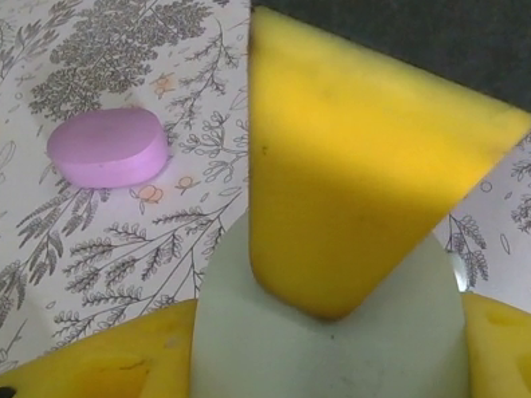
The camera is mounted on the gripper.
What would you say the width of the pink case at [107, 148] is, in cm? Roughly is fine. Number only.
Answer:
6
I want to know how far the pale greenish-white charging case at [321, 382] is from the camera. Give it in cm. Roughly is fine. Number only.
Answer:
7
